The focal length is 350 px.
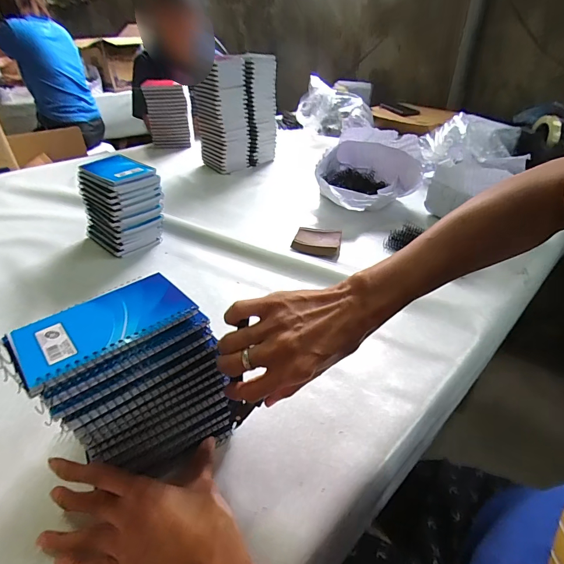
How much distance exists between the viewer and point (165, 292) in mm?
332

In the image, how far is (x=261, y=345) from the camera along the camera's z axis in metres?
0.281

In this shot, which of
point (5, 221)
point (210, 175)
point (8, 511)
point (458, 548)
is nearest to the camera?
point (8, 511)

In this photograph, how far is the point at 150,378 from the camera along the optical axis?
293 millimetres

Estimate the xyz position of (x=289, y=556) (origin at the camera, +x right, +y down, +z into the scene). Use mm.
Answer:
(6, 218, 282)

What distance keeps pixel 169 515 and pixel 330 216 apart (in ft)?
2.205

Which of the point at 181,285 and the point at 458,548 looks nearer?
the point at 458,548

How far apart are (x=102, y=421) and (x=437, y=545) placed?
405mm

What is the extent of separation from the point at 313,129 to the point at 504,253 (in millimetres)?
1222

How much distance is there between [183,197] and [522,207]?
806 mm

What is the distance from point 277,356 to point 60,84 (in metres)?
2.358

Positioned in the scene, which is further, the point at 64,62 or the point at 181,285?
the point at 64,62

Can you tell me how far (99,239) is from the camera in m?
0.723

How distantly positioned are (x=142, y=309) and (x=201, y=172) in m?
0.870

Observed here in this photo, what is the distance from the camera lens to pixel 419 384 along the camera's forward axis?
1.377ft

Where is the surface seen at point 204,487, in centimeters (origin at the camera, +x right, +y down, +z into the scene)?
(-6.5, 17.0, 29.4)

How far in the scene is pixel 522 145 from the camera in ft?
3.449

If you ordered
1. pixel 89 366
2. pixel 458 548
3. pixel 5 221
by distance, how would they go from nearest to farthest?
pixel 89 366 → pixel 458 548 → pixel 5 221

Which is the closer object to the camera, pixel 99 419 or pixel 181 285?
pixel 99 419

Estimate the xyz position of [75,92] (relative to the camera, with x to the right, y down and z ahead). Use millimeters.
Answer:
(-1175, -1079, 2016)

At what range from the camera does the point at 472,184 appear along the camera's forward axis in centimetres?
66.0

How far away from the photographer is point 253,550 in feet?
0.934

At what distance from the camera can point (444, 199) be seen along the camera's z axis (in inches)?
29.32
